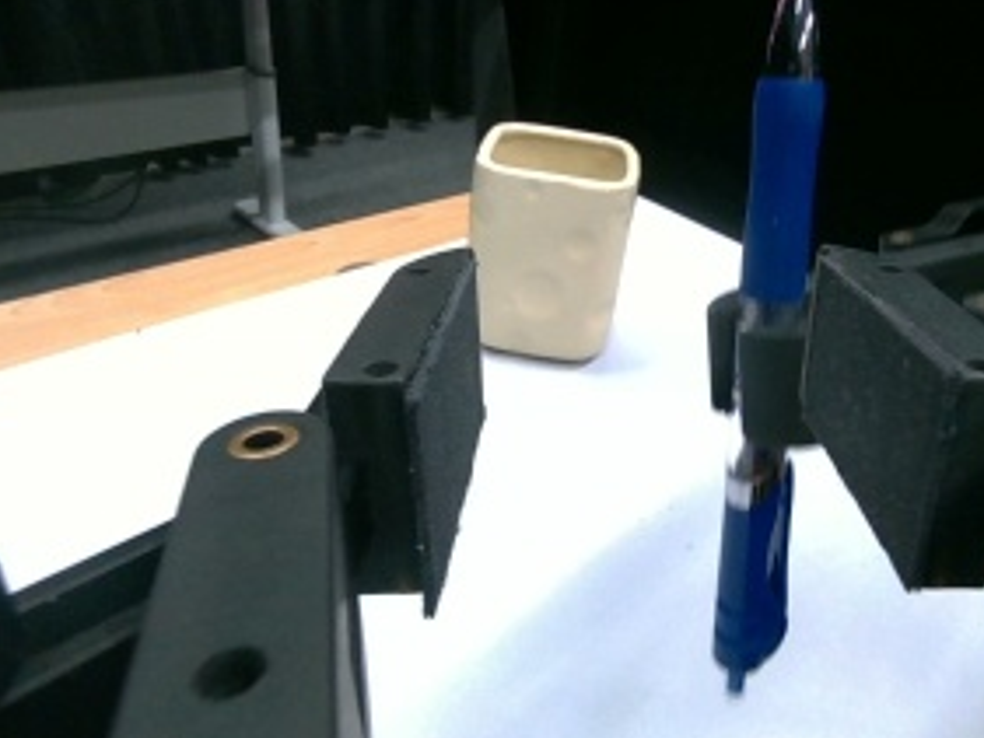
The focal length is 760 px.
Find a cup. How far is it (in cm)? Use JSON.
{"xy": [551, 197], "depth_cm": 36.4}
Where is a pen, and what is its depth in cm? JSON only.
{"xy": [789, 85], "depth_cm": 13.4}
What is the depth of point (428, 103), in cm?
250.6
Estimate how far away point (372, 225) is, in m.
0.57
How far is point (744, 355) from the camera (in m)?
0.14
